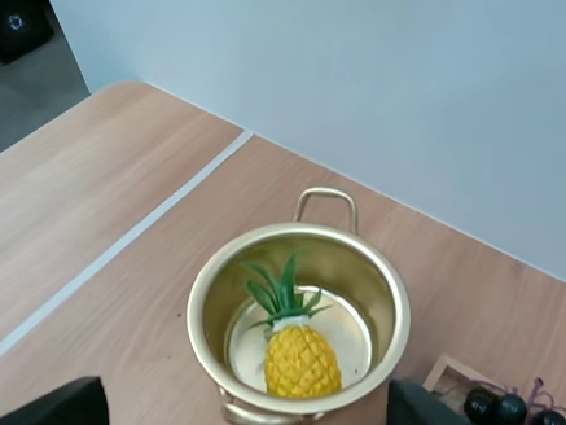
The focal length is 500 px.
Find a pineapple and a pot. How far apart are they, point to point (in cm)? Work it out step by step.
Pineapple: pixel (302, 362), depth ≈ 36.1 cm
Pot: pixel (365, 324), depth ≈ 43.5 cm
Gap across the image ≈ 5.8 cm
Depth gap = 43.5 - 36.1 = 7.4 cm
Total distance = √(gap across the image² + depth gap²) = √(5.8² + 7.4²) = 9.4 cm
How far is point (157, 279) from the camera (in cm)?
48.1
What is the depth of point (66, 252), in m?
0.501
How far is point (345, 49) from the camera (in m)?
0.445
